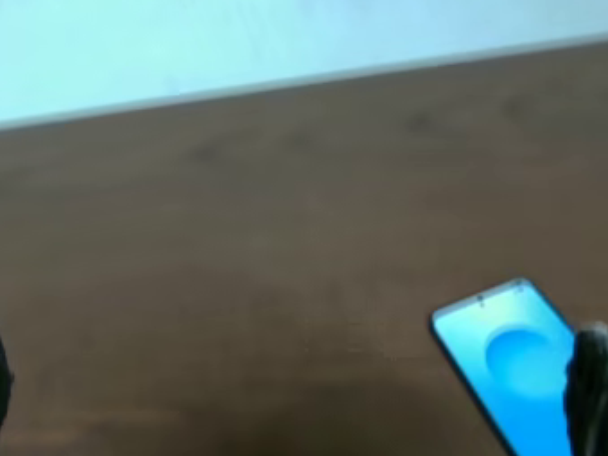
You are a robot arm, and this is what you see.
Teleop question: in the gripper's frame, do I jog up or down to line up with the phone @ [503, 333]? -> Down
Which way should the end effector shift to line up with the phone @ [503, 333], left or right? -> Right
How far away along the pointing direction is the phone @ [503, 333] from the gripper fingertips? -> Around 197 mm
